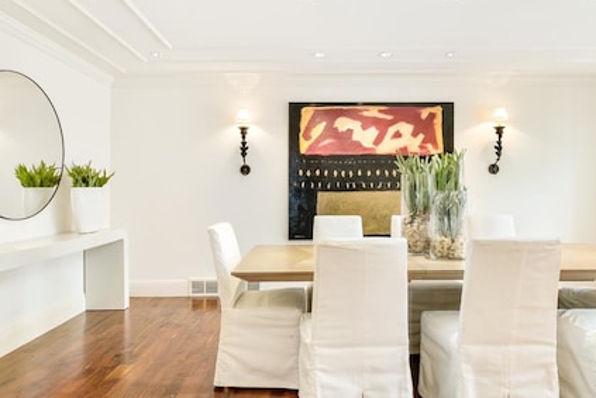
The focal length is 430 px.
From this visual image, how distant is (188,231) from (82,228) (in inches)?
47.4

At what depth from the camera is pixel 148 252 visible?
471cm

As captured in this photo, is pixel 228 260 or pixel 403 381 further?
pixel 228 260

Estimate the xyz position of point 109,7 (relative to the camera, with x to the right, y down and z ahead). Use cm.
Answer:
(-130, -132, 293)

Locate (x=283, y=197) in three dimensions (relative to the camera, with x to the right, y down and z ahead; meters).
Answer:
(-0.15, -0.02, 4.65)

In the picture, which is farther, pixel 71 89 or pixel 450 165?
pixel 71 89

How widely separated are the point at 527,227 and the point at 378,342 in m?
3.50

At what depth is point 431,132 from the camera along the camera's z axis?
4601mm

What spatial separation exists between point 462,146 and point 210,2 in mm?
3066

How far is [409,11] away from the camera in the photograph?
2971mm

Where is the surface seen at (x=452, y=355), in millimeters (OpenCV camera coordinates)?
(734, 737, 2044)

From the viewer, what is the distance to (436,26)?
3.23 metres

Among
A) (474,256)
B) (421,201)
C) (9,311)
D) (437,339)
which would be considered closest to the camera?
(474,256)

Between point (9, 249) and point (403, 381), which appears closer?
point (403, 381)

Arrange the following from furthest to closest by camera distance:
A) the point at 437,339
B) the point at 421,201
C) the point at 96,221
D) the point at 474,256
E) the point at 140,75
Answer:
the point at 140,75 > the point at 96,221 > the point at 421,201 > the point at 437,339 > the point at 474,256

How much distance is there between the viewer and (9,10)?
289cm

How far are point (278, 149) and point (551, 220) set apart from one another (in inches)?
122

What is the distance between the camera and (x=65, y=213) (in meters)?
3.90

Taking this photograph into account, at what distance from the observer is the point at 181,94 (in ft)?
15.3

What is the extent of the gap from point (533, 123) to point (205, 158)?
3.62m

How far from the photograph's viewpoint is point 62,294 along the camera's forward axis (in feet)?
12.7

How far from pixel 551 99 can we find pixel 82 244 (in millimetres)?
4860

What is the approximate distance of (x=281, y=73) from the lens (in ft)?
14.9
